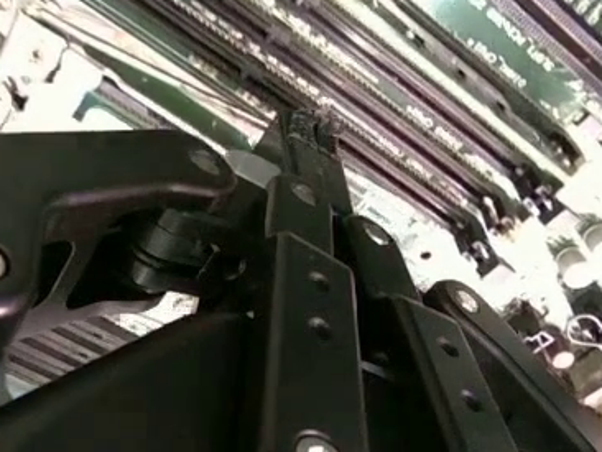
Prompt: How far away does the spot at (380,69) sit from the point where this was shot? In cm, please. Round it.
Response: 16 cm

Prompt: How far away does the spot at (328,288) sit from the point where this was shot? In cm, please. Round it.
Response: 10 cm

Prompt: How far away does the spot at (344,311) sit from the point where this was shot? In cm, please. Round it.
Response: 10 cm

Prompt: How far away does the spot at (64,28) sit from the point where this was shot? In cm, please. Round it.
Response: 15 cm

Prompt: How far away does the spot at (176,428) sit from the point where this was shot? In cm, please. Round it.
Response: 7 cm

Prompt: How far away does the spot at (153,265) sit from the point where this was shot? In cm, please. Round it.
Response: 11 cm

